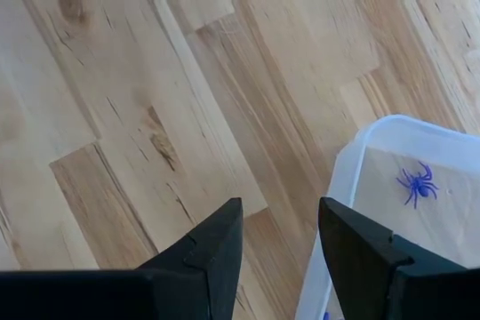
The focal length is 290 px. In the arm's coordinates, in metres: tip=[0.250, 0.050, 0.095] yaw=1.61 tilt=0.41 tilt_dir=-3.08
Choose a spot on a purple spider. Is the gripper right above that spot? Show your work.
Purple spider: pixel (419, 185)
Going straight down, the gripper lands at: (274, 190)
Offset right in the picture ≈ 0.111 m
Offset up in the picture ≈ 0.004 m
Picture right, in the arm's axes = (cos(yaw), sin(yaw)) = (cos(1.61), sin(1.61)) = (-0.039, 0.999)
Picture up, in the arm's axes = (-sin(yaw), cos(yaw)) = (-0.999, -0.039)
Move = offset right * picture right + offset up * picture up = 0.111 * (-0.039, 0.999) + 0.004 * (-0.999, -0.039) = (-0.008, 0.111) m
Target = tip + move = (0.250, 0.050) + (-0.008, 0.111) = (0.242, 0.161) m
Length of the move = sqrt((-0.008)^2 + 0.111^2) = 0.111 m
Lined up (within 0.02 m)? 0.111 >= 0.02, so no
